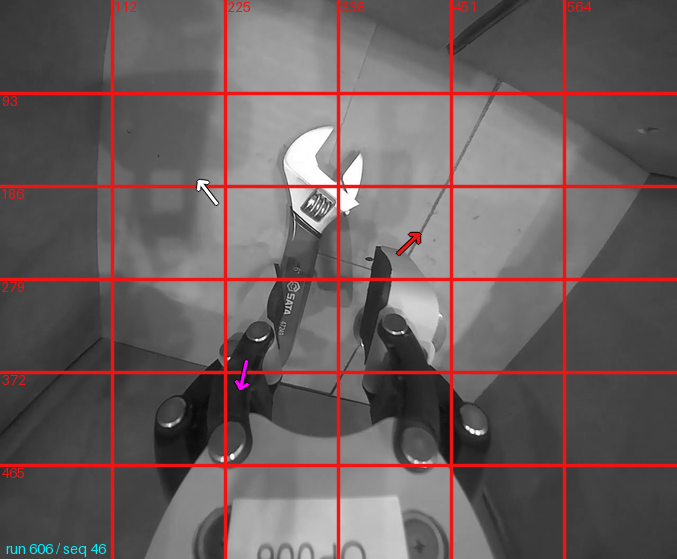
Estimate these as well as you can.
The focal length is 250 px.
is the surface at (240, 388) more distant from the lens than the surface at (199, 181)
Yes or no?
no
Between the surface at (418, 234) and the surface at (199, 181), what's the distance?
approximately 12.2 centimeters
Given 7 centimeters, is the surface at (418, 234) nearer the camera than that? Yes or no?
no
